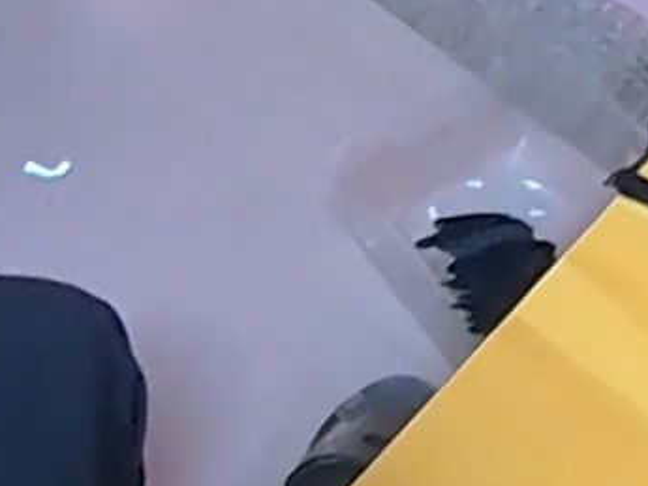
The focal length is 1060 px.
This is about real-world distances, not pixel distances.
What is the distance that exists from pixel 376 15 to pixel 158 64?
26.9 centimetres

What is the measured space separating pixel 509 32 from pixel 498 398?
0.896 meters

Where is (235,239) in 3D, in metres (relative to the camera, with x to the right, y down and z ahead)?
(-0.099, -0.004, 1.182)

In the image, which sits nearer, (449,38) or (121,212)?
(121,212)

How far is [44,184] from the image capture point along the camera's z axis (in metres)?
1.193

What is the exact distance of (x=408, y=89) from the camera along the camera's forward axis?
4.089 ft

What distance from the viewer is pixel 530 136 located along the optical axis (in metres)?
1.273

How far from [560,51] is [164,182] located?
1.757 ft

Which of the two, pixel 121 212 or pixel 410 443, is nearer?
pixel 410 443

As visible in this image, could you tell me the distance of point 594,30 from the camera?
1.382 m

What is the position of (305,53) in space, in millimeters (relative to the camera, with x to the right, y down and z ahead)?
(-22, -225, 1265)

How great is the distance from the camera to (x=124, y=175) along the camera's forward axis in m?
1.214

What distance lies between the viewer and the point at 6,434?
577mm

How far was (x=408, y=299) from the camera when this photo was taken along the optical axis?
115.1cm

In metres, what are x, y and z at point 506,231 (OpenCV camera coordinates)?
(0.168, -0.010, 0.972)

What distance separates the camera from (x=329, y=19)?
4.175 feet

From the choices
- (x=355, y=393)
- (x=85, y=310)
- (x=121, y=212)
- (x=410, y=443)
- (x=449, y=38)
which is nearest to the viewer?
(x=410, y=443)

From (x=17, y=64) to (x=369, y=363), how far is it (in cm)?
57.8

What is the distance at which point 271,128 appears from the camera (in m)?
1.234

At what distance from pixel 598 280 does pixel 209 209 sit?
654 millimetres

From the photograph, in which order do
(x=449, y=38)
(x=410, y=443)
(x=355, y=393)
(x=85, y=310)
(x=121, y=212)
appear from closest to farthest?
(x=410, y=443), (x=85, y=310), (x=355, y=393), (x=121, y=212), (x=449, y=38)

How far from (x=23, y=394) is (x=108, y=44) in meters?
0.802

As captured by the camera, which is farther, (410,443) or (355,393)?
(355,393)
